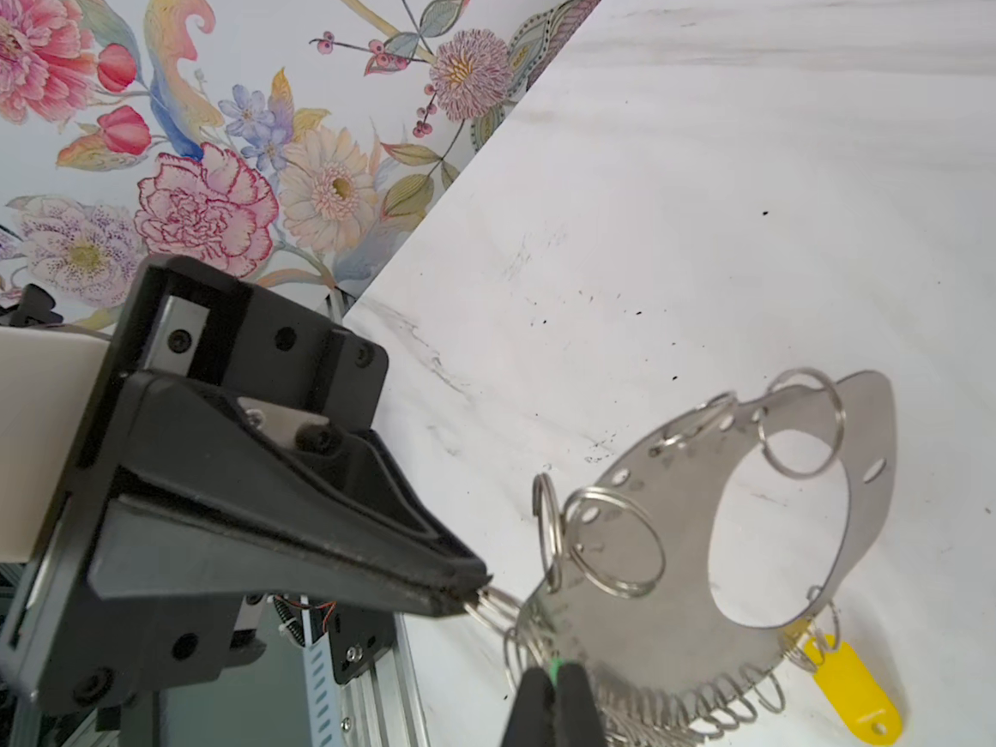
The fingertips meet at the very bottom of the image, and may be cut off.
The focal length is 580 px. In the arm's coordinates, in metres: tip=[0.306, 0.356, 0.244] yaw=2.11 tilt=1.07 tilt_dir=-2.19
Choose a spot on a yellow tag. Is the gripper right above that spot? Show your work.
Yellow tag: pixel (859, 700)
Where the gripper would land: (841, 687)
Error right in the picture ≈ 0.006 m
Error up in the picture ≈ -0.005 m
Picture right, in the arm's axes = (cos(yaw), sin(yaw)) = (cos(2.11), sin(2.11)) = (-0.513, 0.858)
Picture up, in the arm's axes = (-sin(yaw), cos(yaw)) = (-0.858, -0.513)
Move = error right · picture right + error up · picture up = 0.006 · (-0.513, 0.858) + (-0.005) · (-0.858, -0.513) = (0.001, 0.008) m
Goal = tip + move = (0.306, 0.356) + (0.001, 0.008) = (0.307, 0.364) m
Length of the move = √(0.001² + 0.008²) = 0.008 m
Lined up (within 0.02 m)? 0.008 < 0.02, so yes
